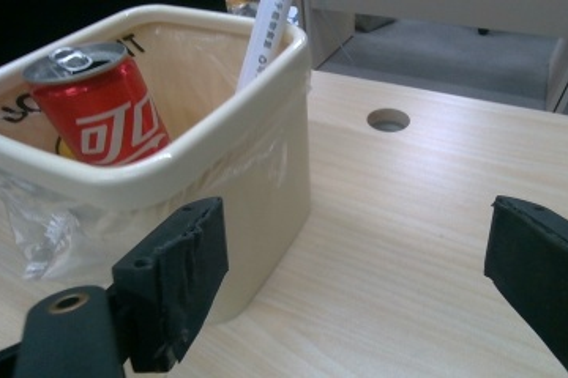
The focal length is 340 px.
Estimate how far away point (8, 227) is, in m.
0.314
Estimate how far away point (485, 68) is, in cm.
181.6
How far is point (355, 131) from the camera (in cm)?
39.3
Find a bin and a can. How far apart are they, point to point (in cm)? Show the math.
Bin: pixel (251, 158), depth ≈ 18.6 cm
Can: pixel (101, 98), depth ≈ 18.7 cm
Difference in the image plane ≈ 9.0 cm
Depth difference = 18.7 - 18.6 = 0.1 cm
Straight-line distance = √(difference in the image plane² + depth difference²) = √(9.0² + 0.1²) = 9.0 cm
